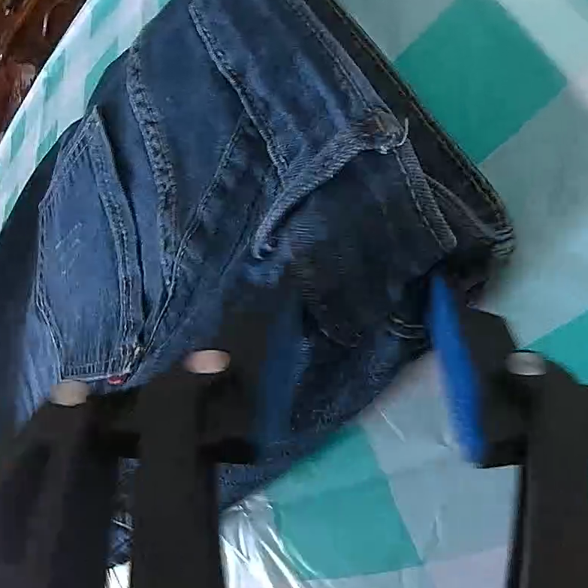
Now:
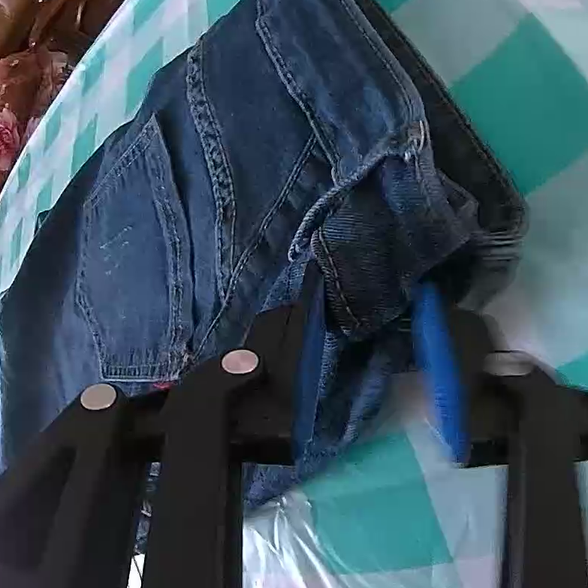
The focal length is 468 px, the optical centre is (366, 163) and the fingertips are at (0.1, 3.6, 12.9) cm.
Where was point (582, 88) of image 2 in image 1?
[532, 50]
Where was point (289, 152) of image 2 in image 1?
[222, 130]
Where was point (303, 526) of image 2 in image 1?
[267, 531]
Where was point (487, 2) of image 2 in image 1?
out of view
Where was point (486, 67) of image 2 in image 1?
[430, 36]
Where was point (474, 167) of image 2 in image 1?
[422, 141]
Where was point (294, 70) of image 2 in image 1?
[224, 47]
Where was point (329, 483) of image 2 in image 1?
[291, 484]
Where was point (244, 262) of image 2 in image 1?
[184, 247]
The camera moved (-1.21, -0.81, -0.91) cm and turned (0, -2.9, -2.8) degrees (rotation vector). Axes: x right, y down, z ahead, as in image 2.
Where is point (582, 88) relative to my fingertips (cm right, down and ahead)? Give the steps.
In image 1: (532, 50)
Lens distortion: noticeable, but triangulation still works here
With the camera's turn undone = (532, 50) rotated by (0, 2.9, 2.8) degrees = (565, 57)
Disparity in y = 57 - 88 = -31 px
Pixels from centre = 57 - 163 = -106 px
Depth = (focal length * move down - pixels from centre * move ahead) / disparity = (468 * (-0.81) - (-106) * (-0.91)) / (-31) = (-379.08 - 96.46) / (-31) = -475.54 / (-31) = 15.3 cm
Right of the camera ~ 7.7 cm
Down from the camera ~ -2.7 cm
From the fingertips = (right, down, depth) - fingertips = (7.7, -2.7, 15.3) - (0.1, 3.6, 12.9) = (7.6, -6.3, 2.4) cm
Would the fingertips close on that exact spot? no
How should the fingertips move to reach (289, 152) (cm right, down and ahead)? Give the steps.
In image 1: (222, 130)
Lens distortion: too large to triangulate
Depth ~ 15.7 cm
Right of the camera = (x - centre x) * depth / focal length = (289 - 366) * 15.7 / 468 = -2.6 cm
Down from the camera = (y - centre y) * depth / focal length = (152 - 163) * 15.7 / 468 = -0.4 cm
From the fingertips = (right, down, depth) - fingertips = (-2.6, -0.4, 15.7) - (0.1, 3.6, 12.9) = (-2.7, -4.0, 2.8) cm
Would the fingertips close on that exact spot? no
